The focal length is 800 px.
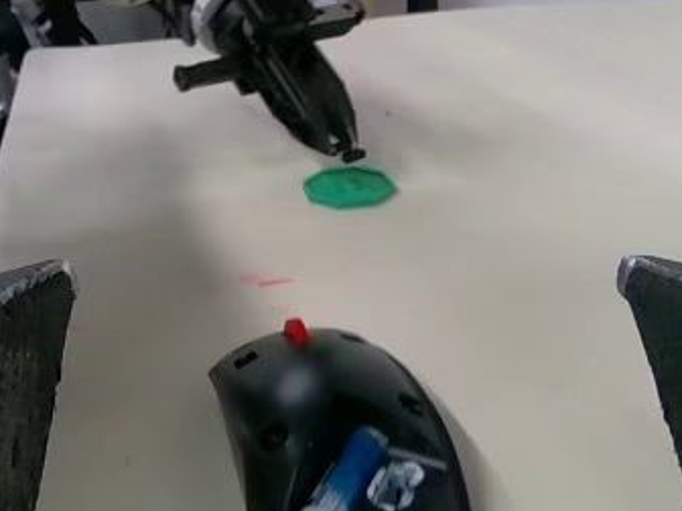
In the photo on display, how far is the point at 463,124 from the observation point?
51.8 centimetres

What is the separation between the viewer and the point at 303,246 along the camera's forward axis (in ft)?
1.226

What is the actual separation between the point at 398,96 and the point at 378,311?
29.2 cm

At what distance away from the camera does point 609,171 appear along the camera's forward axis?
1.470 feet

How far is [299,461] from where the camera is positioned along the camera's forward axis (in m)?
0.208

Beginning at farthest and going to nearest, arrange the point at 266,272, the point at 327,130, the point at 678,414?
the point at 327,130 > the point at 266,272 > the point at 678,414

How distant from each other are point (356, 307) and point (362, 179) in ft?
0.399

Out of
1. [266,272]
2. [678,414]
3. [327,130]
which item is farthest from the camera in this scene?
[327,130]

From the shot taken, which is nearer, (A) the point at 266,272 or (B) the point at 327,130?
(A) the point at 266,272

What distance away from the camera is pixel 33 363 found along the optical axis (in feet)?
0.271

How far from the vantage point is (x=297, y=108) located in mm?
437

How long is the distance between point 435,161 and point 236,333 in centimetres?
20.0

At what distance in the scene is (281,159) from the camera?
46.5cm

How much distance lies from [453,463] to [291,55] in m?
0.288

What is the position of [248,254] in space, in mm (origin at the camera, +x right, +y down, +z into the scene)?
(-43, -2, 367)

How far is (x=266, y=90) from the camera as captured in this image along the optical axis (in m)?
0.450

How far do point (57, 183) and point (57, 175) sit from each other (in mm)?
15

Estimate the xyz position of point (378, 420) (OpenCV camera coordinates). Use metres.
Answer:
(0.010, 0.044, 0.219)

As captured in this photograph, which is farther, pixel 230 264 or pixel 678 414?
pixel 230 264

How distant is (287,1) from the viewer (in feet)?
1.430

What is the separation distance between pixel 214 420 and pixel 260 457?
57 mm

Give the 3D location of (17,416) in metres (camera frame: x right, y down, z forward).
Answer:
(-0.032, 0.016, 0.078)
